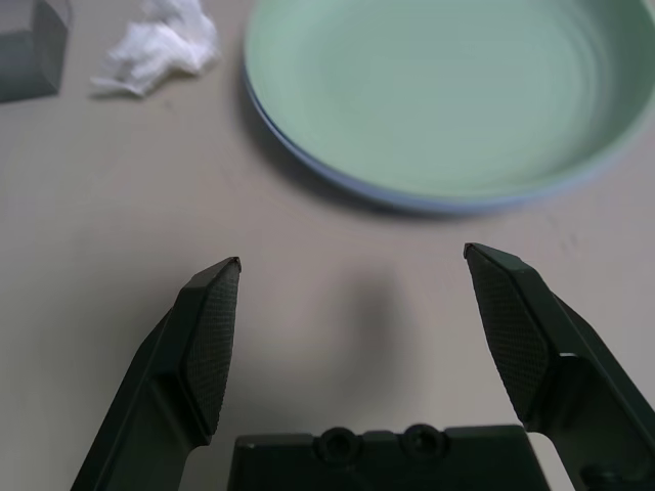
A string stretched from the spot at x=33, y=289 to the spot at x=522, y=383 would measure 8.0 inches.
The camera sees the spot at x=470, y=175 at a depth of 7.6 inches.
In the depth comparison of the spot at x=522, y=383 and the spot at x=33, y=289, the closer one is the spot at x=522, y=383.
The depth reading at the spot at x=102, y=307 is 7.1 inches.
